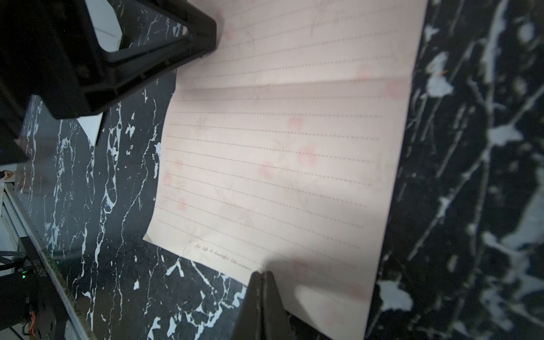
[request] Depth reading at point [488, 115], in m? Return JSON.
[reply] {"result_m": 0.062}
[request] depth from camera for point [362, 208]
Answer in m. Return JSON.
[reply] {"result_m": 0.078}
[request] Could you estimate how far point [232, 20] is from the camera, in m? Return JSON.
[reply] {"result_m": 0.114}
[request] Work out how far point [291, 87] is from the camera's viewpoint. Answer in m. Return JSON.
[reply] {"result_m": 0.095}
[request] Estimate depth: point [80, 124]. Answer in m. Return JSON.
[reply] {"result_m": 0.216}
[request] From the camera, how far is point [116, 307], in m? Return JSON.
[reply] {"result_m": 0.170}
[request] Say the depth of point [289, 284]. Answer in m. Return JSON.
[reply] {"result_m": 0.092}
